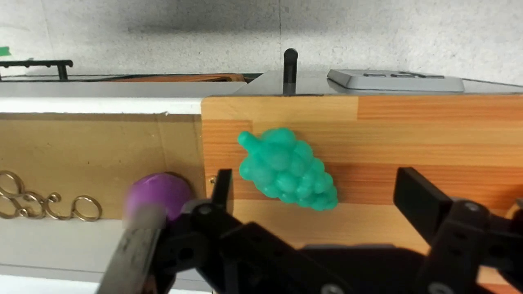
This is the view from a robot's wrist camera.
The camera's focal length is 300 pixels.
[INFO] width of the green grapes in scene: 4 centimeters
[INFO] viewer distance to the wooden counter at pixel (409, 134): 20 centimeters
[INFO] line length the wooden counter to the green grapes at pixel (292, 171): 9 centimeters
